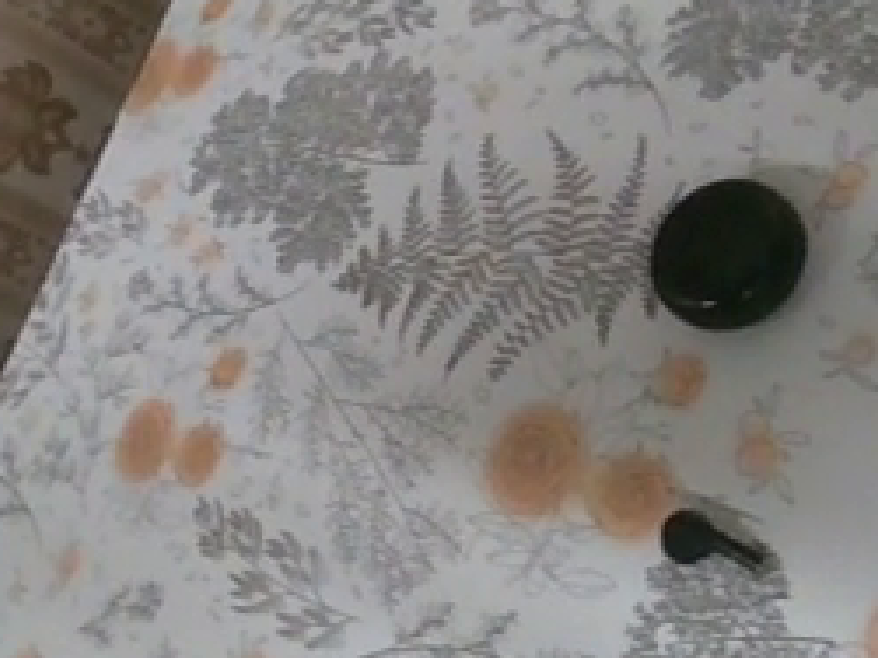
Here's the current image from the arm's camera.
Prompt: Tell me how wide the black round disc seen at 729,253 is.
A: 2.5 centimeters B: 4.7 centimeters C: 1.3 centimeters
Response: B

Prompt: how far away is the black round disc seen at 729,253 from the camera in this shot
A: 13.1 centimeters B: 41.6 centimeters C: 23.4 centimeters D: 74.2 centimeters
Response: B

